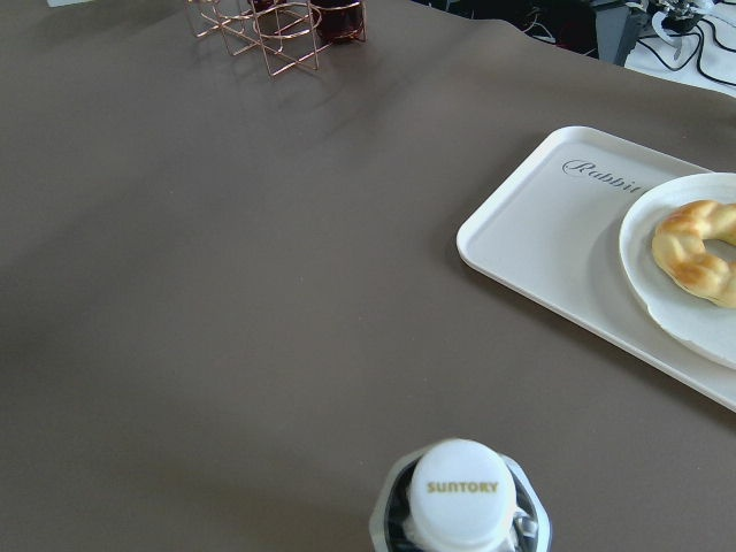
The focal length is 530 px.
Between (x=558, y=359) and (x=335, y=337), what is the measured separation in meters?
0.175

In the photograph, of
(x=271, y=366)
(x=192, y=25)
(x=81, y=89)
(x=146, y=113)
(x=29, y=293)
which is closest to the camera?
(x=271, y=366)

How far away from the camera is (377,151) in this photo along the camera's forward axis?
0.577 m

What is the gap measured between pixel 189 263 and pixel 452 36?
0.464 metres

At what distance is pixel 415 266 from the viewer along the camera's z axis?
1.556 ft

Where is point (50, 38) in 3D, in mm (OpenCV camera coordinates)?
(-496, -367, 822)

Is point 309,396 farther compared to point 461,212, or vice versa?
point 461,212

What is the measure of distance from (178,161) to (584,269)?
1.450ft

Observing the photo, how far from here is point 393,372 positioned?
1.350 ft

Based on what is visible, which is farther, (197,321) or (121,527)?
(197,321)

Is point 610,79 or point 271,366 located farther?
point 610,79

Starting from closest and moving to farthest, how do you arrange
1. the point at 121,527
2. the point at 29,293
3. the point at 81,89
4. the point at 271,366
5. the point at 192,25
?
the point at 121,527 < the point at 271,366 < the point at 29,293 < the point at 81,89 < the point at 192,25

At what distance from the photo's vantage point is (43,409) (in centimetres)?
42.1

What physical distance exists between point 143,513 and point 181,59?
1.989 feet

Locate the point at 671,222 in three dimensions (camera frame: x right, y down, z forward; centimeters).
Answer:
(25.0, -4.3, 44.0)

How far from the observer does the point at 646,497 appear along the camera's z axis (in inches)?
13.37

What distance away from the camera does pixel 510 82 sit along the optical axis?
24.86 inches

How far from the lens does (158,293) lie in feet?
1.585

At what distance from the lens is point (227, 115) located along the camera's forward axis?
0.646 metres

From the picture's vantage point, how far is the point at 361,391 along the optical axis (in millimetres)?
405

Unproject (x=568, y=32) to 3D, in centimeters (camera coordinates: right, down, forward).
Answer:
(28.7, -34.8, 76.5)

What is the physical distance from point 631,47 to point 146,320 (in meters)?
0.738

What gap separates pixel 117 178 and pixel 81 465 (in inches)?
12.82
